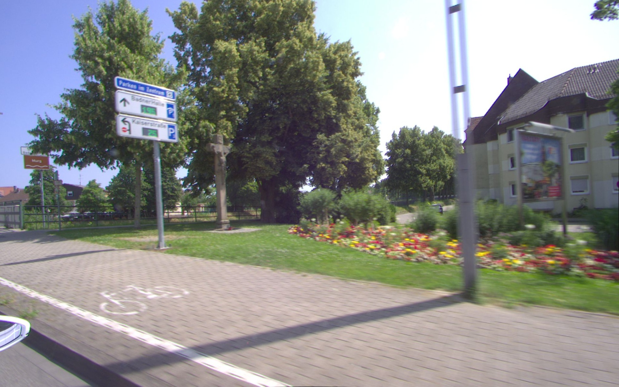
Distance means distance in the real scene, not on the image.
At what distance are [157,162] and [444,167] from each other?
190 ft

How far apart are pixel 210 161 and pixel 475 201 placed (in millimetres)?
13802

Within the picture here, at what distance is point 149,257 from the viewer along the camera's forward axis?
683cm

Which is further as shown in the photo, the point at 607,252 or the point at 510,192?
the point at 510,192

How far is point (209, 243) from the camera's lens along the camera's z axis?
851cm

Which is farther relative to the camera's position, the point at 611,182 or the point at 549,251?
the point at 611,182

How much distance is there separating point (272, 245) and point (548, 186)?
8.44 meters

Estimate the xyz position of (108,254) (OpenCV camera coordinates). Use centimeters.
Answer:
(-459, 122, 722)

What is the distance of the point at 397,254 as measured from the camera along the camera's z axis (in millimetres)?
6899

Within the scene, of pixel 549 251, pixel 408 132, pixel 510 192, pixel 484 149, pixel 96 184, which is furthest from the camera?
pixel 96 184

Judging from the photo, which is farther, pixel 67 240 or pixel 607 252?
pixel 67 240

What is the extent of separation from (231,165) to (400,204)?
155 ft

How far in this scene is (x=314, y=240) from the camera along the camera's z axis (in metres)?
9.40

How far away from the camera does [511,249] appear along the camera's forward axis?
6.65 meters

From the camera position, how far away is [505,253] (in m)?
5.90

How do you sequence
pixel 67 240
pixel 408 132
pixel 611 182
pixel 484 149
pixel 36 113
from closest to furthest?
pixel 67 240 < pixel 36 113 < pixel 611 182 < pixel 484 149 < pixel 408 132

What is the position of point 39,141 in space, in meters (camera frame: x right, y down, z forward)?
(-10.13, -2.09, 11.86)

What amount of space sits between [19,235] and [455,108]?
14248 mm

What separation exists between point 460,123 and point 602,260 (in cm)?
419

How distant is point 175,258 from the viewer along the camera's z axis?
6634 millimetres

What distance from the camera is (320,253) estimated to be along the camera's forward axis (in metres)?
7.01

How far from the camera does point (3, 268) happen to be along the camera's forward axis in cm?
622

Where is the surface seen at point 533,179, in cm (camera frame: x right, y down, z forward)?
(640, -56, 908)
